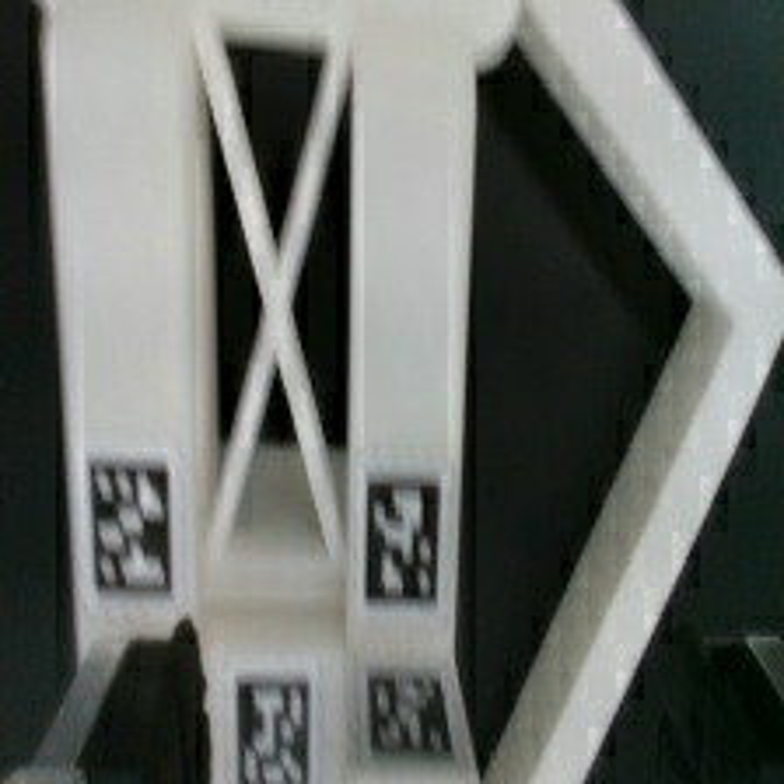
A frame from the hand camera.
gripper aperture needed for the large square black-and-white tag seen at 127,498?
roughly 1.9 centimeters
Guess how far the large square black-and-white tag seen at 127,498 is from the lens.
The depth is 14.0 centimeters.
